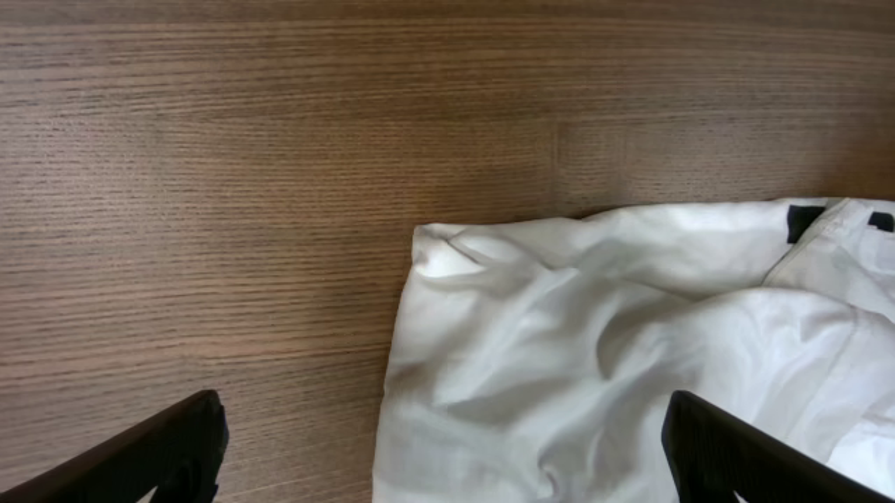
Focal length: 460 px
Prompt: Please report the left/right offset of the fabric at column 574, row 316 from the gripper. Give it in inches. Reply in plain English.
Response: Close to 2.4 inches to the right.

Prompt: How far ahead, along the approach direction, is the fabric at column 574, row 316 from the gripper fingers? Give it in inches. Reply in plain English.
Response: Something like 4.4 inches.

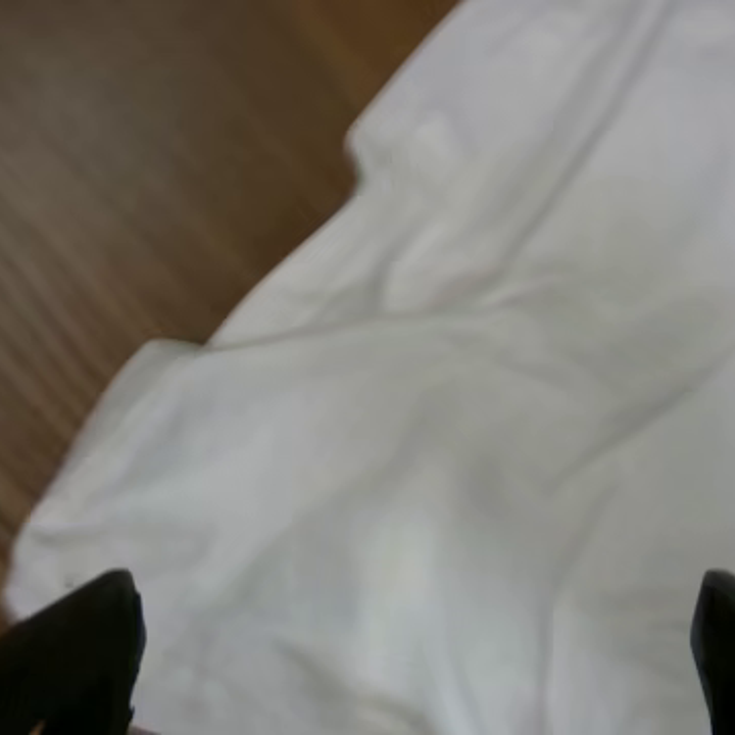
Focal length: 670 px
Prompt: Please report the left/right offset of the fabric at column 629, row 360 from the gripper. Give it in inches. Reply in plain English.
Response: Close to 4.0 inches to the right.

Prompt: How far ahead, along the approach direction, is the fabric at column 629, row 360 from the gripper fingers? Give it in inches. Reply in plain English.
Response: Something like 8.8 inches.

